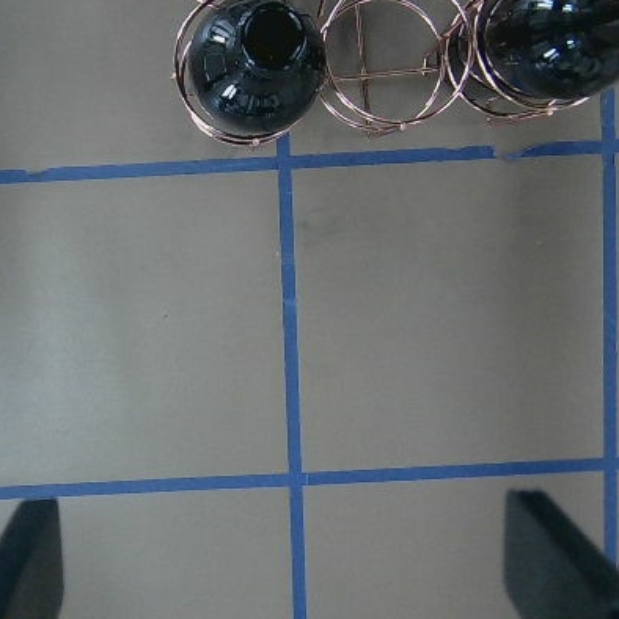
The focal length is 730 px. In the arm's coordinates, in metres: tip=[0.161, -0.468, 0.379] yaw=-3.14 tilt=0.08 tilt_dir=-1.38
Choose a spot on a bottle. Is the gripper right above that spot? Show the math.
Bottle: at (256, 52)
Where the gripper would land: (249, 310)
Offset right in the picture ≈ 0.000 m
Offset up in the picture ≈ 0.129 m
Picture right, in the arm's axes = (cos(yaw), sin(yaw)) = (cos(-3.14), sin(-3.14)) = (-1.000, -0.002)
Picture up, in the arm's axes = (-sin(yaw), cos(yaw)) = (0.002, -1.000)
Move = offset right × picture right + offset up × picture up = 0.000 × (-1.000, -0.002) + 0.129 × (0.002, -1.000) = (0.000, -0.129) m
Goal = tip + move = (0.161, -0.468) + (0.000, -0.129) = (0.161, -0.597) m
Distance to move = √(0.000² + (-0.129)²) = 0.129 m
Lined up (within 0.02 m)? 0.129 ≥ 0.02, so no
